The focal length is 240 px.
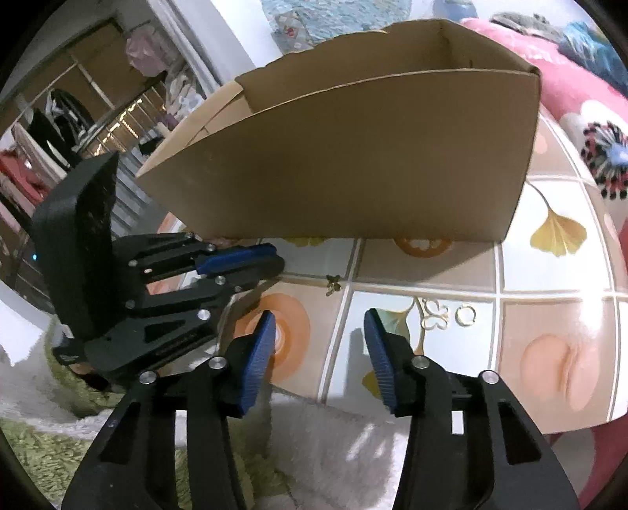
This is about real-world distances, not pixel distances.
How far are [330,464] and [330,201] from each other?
0.166 metres

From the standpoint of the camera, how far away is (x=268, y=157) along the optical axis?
117 millimetres

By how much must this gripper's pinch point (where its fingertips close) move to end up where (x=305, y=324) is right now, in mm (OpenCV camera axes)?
(-11, 7, 28)

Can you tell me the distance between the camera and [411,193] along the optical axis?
0.382ft

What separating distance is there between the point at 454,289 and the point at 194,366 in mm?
215

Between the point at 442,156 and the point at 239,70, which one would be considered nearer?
the point at 442,156

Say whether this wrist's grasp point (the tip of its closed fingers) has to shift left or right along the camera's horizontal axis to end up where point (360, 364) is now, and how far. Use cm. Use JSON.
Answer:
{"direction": "right", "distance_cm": 2.2}

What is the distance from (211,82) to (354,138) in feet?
6.688

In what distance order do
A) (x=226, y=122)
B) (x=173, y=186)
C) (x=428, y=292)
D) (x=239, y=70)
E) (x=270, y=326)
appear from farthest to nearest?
(x=239, y=70)
(x=226, y=122)
(x=173, y=186)
(x=428, y=292)
(x=270, y=326)

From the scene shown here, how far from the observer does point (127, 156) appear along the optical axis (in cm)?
174.0

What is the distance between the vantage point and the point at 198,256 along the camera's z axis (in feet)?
0.527

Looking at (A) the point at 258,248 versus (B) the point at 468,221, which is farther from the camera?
(A) the point at 258,248

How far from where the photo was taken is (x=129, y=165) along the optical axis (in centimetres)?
178.4

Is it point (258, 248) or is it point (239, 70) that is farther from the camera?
point (239, 70)

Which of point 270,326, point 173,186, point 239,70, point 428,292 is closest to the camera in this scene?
point 270,326

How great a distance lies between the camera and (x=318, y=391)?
0.432 ft

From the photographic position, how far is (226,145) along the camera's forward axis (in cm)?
11.3

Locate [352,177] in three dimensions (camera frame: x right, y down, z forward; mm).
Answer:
(16, -42, 118)

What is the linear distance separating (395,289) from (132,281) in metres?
0.171

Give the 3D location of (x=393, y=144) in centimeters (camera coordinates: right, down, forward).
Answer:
(3.1, -4.9, 9.1)

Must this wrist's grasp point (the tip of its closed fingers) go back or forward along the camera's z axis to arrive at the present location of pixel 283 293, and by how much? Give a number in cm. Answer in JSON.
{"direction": "forward", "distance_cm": 4.8}

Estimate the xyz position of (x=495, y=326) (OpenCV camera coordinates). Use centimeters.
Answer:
(9.8, 3.8, 10.6)

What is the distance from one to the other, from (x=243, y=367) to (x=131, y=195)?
2.733 m

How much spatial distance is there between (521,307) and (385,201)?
0.342ft

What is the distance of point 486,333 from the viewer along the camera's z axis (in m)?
0.107

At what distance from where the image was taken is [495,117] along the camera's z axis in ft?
0.199

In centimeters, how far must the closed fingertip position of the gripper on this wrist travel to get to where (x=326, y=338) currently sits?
2.2
